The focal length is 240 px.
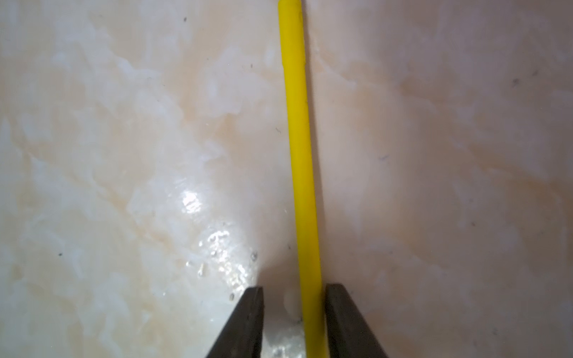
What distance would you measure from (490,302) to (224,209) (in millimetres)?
107

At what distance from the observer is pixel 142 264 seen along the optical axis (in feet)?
0.342

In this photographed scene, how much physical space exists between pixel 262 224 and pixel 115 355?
3.35 inches

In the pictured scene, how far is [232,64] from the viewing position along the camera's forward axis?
0.096m

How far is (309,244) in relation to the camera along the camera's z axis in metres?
0.090

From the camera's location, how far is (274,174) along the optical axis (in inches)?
3.80

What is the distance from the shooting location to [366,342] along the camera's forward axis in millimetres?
69

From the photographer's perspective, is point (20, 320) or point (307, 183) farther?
point (20, 320)

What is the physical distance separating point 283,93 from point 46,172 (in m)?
0.110

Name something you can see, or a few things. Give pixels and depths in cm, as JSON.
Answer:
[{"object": "yellow hex key", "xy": [297, 125], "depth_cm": 8.9}]

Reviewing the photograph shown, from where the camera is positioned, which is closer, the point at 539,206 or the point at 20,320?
the point at 539,206

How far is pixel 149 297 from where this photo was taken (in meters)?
0.104

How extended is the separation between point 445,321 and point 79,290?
0.153m

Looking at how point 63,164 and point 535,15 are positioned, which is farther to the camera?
point 63,164

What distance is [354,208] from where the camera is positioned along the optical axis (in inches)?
3.70

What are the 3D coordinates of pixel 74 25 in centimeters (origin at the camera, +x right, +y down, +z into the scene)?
(-9.2, -6.2, 10.3)

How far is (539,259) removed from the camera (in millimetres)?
88

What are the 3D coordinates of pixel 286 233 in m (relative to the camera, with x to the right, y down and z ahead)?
(0.000, 0.020, 0.097)
